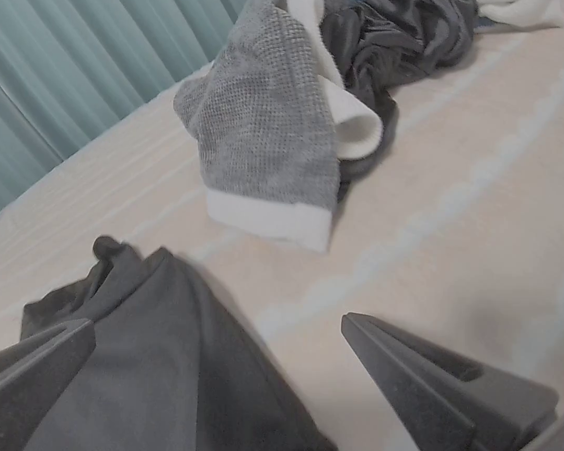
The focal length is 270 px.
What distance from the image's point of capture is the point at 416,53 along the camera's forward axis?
20.9 centimetres

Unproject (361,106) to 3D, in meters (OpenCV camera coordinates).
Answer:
(0.048, -0.067, 0.150)

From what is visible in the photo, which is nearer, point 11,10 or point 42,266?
point 42,266

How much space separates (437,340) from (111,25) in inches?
58.52

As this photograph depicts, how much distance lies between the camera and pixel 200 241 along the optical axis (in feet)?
0.638

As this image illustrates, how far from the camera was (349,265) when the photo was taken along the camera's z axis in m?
0.141

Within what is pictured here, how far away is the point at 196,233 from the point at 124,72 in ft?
4.289

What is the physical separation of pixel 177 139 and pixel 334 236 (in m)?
0.322

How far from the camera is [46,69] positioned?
851 millimetres

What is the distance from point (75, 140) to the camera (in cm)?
112.9

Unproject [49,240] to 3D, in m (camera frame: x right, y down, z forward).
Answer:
(-0.347, 0.035, 0.317)

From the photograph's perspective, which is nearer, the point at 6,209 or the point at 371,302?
the point at 371,302

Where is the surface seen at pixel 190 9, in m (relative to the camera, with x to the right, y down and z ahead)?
(-0.379, -1.014, 0.976)

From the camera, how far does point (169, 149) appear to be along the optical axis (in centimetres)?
36.2

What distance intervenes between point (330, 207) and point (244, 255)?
60 mm

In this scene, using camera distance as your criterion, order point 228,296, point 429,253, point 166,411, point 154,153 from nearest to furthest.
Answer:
point 166,411 → point 429,253 → point 228,296 → point 154,153

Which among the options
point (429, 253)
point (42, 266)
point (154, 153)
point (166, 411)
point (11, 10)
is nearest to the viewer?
point (166, 411)

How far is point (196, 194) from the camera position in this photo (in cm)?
24.2

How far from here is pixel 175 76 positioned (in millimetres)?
1142

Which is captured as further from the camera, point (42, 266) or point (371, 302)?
point (42, 266)

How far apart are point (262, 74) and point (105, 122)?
4.623ft

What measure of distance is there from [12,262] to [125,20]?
1197 mm

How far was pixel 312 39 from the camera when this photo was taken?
138mm
